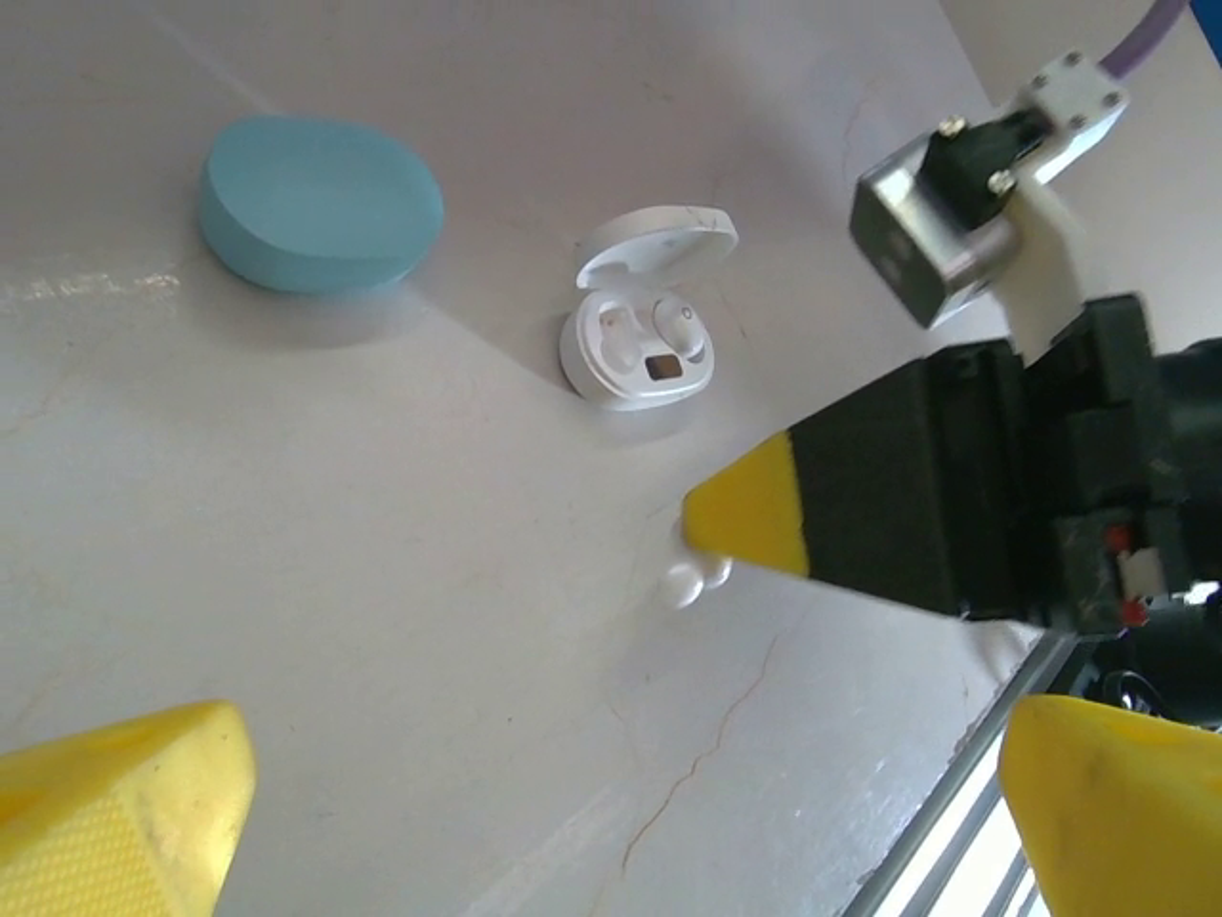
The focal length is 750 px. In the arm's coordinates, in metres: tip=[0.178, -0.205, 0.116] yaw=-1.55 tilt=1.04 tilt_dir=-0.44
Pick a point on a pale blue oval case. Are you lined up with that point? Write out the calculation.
Pale blue oval case: pixel (316, 205)
Going straight down, the gripper lands at: (348, 770)
Offset right in the image ≈ -0.035 m
Offset up in the image ≈ 0.126 m
Image right, in the arm's axes = (cos(yaw), sin(yaw)) = (cos(-1.55), sin(-1.55)) = (0.021, -1.000)
Image up, in the arm's axes = (-sin(yaw), cos(yaw)) = (1.000, 0.021)
Move = offset right * image right + offset up * image up = -0.035 * (0.021, -1.000) + 0.126 * (1.000, 0.021) = (0.125, 0.038) m
New position = tip + move = (0.178, -0.205) + (0.125, 0.038) = (0.303, -0.167) m
Distance to move = sqrt(0.125^2 + 0.038^2) = 0.131 m
Lined up (within 0.02 m)? 0.131 >= 0.02, so no
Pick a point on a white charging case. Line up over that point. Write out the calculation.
White charging case: pixel (621, 367)
Going straight down, the gripper lands at: (348, 770)
Offset right in the image ≈ 0.062 m
Offset up in the image ≈ 0.118 m
Image right, in the arm's axes = (cos(yaw), sin(yaw)) = (cos(-1.55), sin(-1.55)) = (0.021, -1.000)
Image up, in the arm's axes = (-sin(yaw), cos(yaw)) = (1.000, 0.021)
Move = offset right * image right + offset up * image up = 0.062 * (0.021, -1.000) + 0.118 * (1.000, 0.021) = (0.119, -0.060) m
New position = tip + move = (0.178, -0.205) + (0.119, -0.060) = (0.297, -0.265) m
Distance to move = sqrt(0.119^2 + (-0.060)^2) = 0.133 m
Lined up before the move (within 0.02 m)? 0.133 >= 0.02, so no
